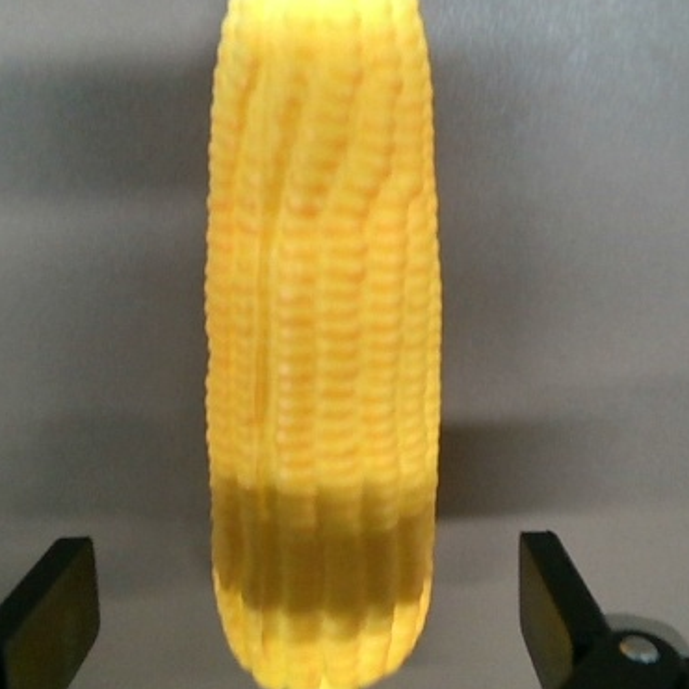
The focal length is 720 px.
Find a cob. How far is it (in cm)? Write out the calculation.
Pixel: (322, 277)
Edges: (207, 278), (439, 278)
Size in the image = 439 − 207 = 232 px
True size ≈ 4.6 cm
Depth = focal length × true size ÷ size in the image = 720 × 4.6 ÷ 232 = 14.3 cm
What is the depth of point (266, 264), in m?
0.13
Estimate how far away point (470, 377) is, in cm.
17.9
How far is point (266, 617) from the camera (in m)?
0.15
